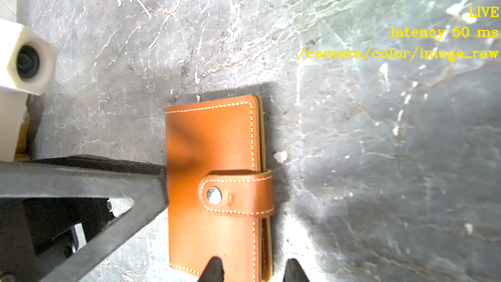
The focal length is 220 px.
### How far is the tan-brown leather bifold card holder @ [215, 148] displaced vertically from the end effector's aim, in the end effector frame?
Up 2.5 cm.

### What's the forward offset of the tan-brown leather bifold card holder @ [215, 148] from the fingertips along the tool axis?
Approx. 5.4 cm.

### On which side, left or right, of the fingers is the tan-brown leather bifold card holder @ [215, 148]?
Left.

